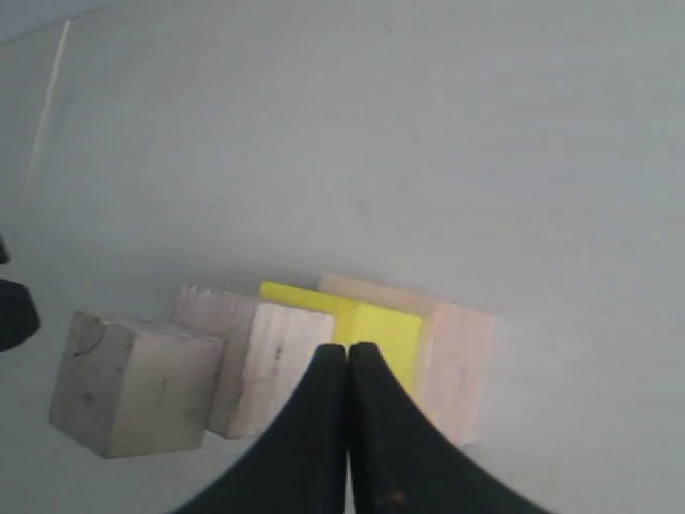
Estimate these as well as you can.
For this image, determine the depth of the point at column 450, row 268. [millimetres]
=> 358 millimetres
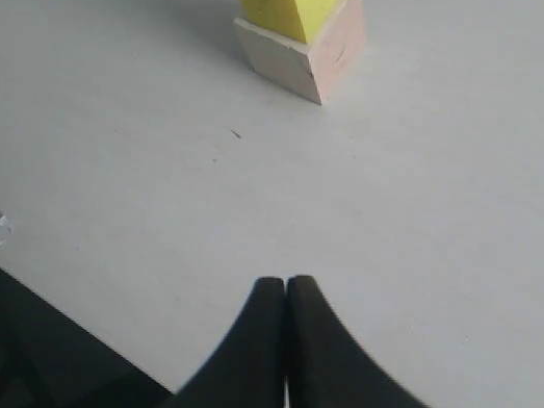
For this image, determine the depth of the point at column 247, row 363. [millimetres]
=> 82 millimetres
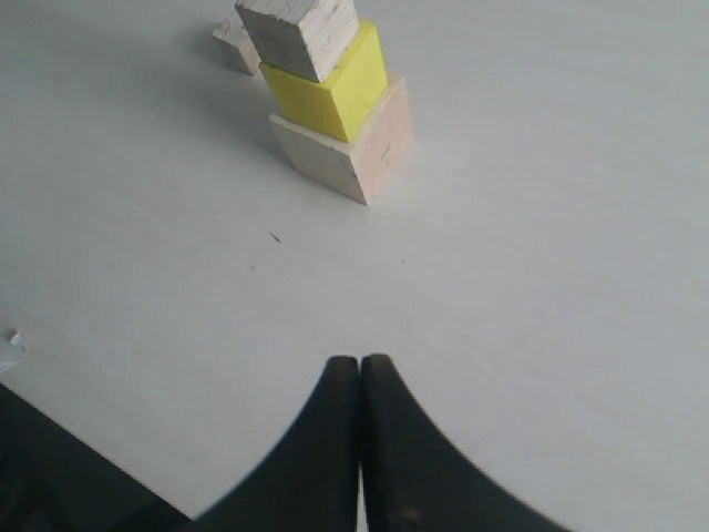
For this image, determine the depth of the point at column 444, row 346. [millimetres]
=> 407 millimetres
